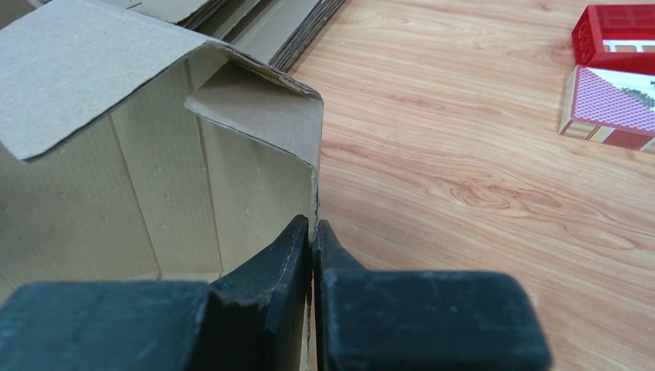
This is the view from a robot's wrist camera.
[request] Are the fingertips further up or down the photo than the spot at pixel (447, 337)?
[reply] Up
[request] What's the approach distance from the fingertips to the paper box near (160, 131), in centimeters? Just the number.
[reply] 5.0
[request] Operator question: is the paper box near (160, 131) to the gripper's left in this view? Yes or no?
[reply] Yes
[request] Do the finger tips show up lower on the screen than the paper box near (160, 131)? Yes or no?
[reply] Yes
